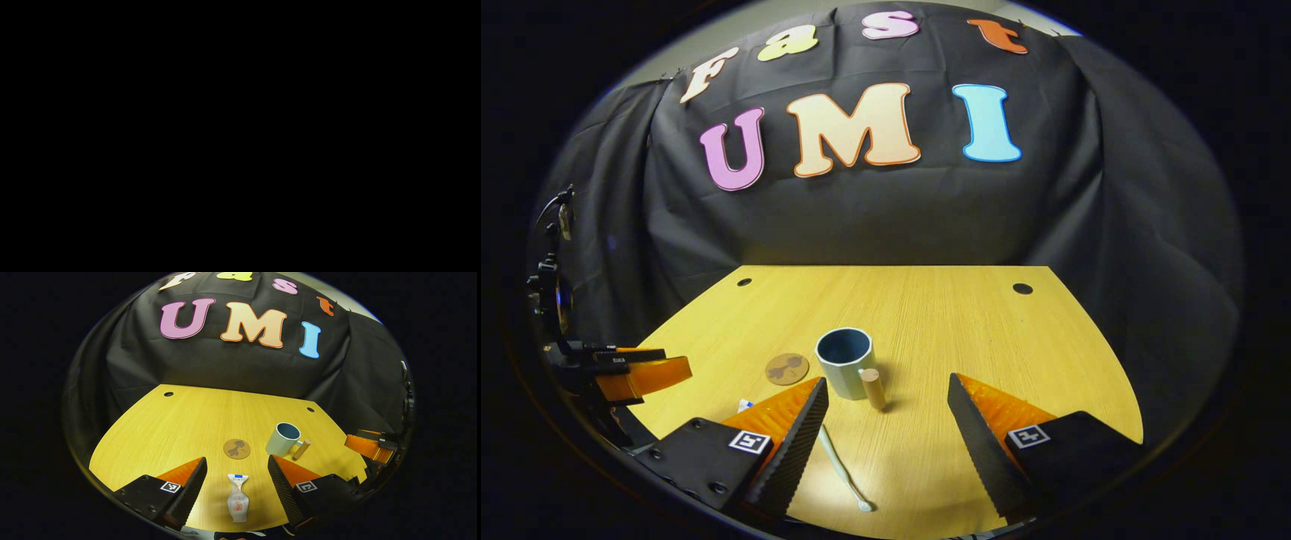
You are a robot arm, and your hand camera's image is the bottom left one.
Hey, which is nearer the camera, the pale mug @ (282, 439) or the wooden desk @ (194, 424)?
the pale mug
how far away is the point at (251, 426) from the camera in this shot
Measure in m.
0.455 m
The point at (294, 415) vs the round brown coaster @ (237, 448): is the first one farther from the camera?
yes
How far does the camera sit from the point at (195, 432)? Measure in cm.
37.2 cm
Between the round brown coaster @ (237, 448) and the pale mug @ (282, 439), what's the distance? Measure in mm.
140 mm
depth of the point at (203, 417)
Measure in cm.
44.9 cm
